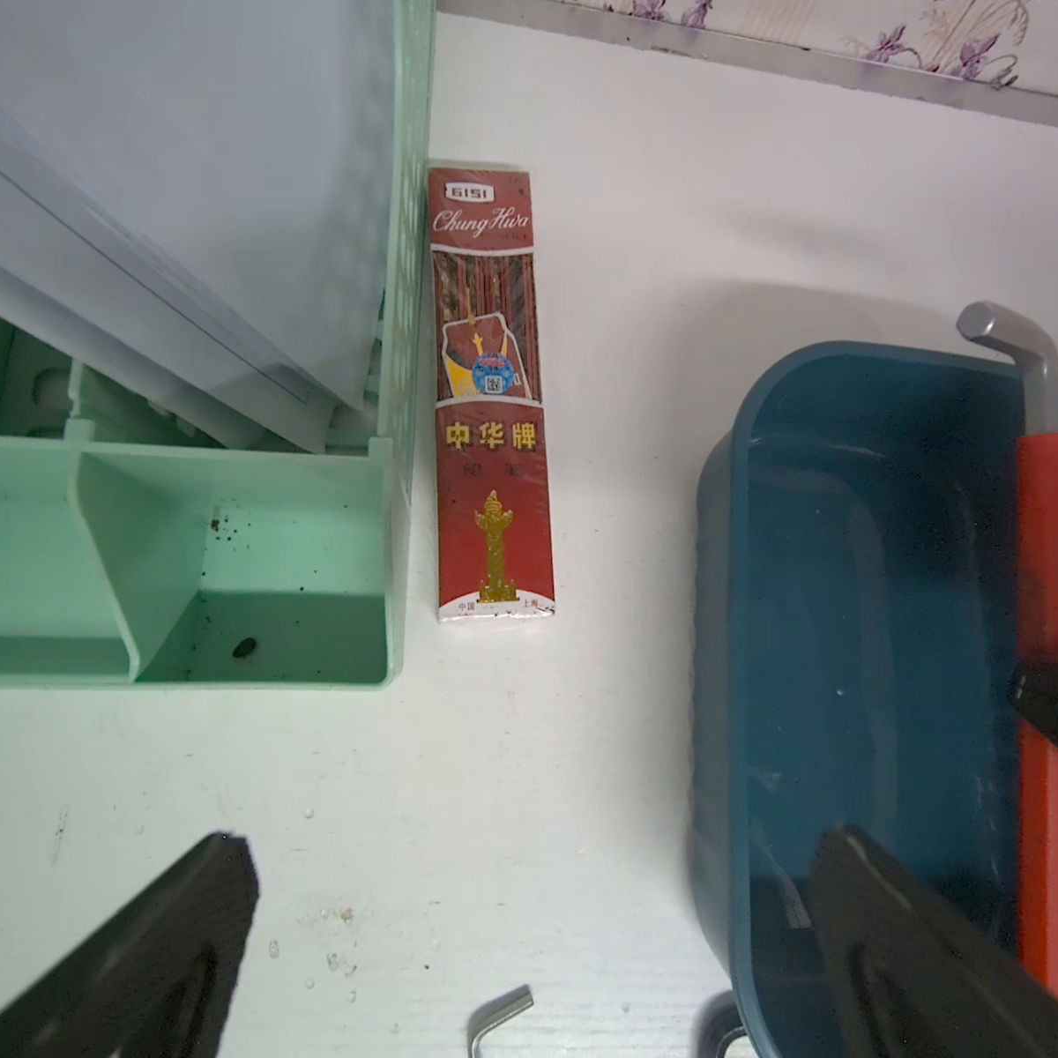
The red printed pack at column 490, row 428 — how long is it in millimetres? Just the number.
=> 192
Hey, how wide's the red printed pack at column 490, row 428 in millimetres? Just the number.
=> 45
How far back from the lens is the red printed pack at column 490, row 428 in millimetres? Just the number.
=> 254
